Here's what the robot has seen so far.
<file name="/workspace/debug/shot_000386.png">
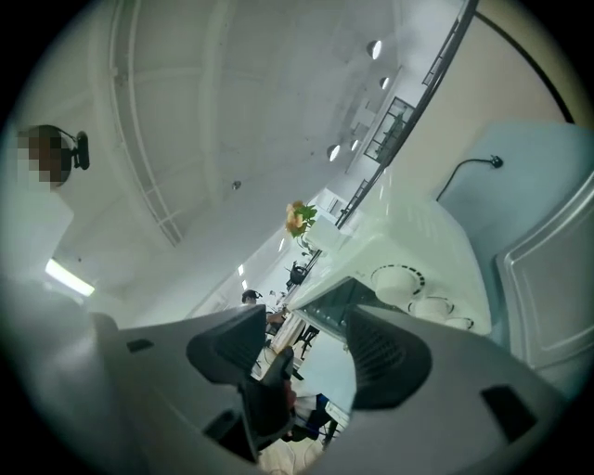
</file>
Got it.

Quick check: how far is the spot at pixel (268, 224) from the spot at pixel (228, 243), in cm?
106 cm
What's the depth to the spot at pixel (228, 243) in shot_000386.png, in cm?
272 cm
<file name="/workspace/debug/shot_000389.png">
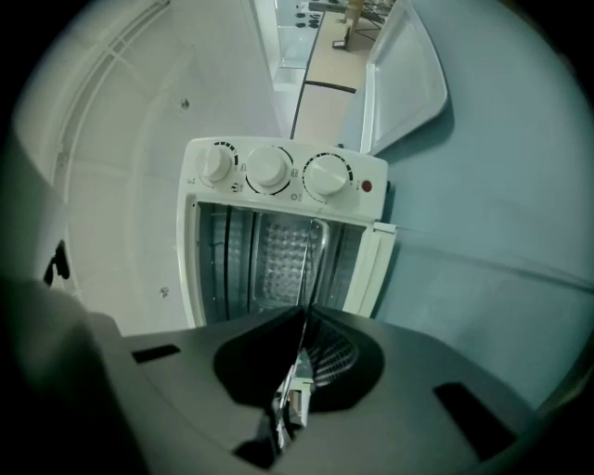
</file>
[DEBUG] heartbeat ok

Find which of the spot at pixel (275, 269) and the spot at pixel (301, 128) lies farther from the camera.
The spot at pixel (301, 128)
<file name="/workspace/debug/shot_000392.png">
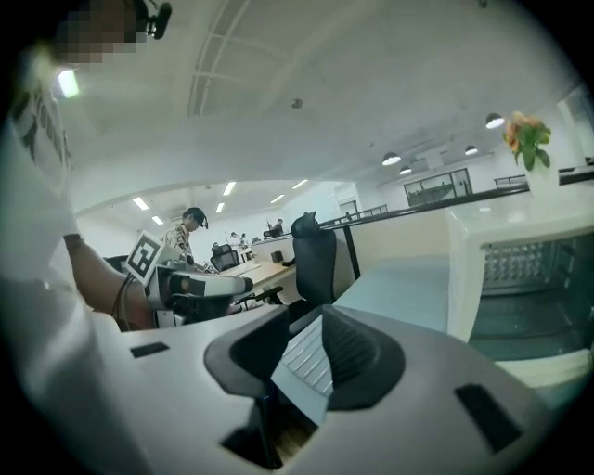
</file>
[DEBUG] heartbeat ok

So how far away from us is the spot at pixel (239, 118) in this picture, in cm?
186 cm
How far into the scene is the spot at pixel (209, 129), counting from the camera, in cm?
164 cm
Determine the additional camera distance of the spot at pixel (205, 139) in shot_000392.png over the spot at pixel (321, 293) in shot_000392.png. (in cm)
75 cm
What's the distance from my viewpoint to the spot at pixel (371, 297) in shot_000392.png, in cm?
47 cm
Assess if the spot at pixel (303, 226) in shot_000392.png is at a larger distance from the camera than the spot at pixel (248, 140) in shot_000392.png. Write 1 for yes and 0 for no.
0
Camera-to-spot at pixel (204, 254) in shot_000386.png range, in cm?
241 cm
